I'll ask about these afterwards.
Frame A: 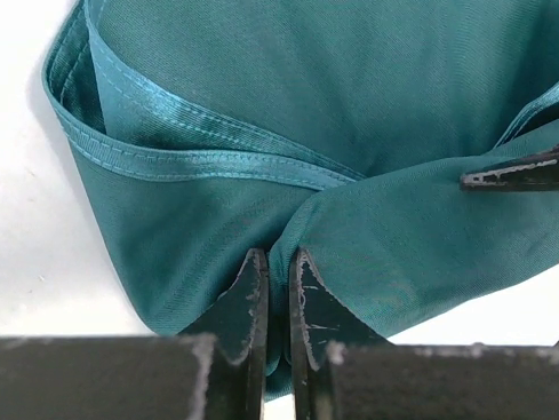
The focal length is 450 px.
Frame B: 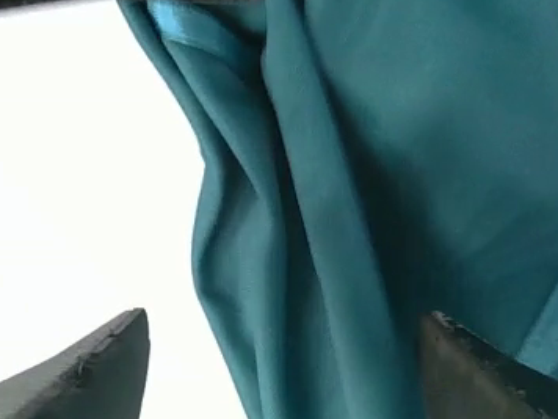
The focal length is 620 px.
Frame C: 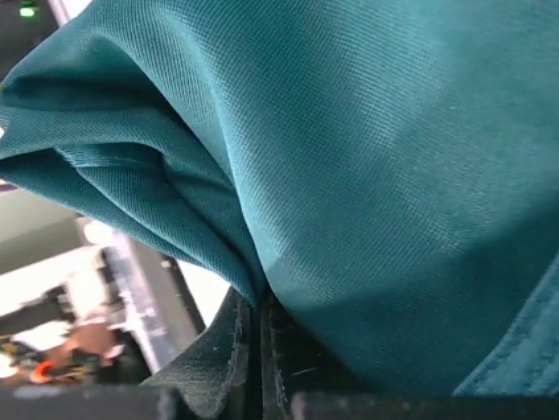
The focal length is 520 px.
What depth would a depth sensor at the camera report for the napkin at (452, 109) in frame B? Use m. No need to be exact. Estimated at 0.16m.
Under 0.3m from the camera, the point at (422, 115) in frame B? Yes
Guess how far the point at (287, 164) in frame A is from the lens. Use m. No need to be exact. That's 0.15m.
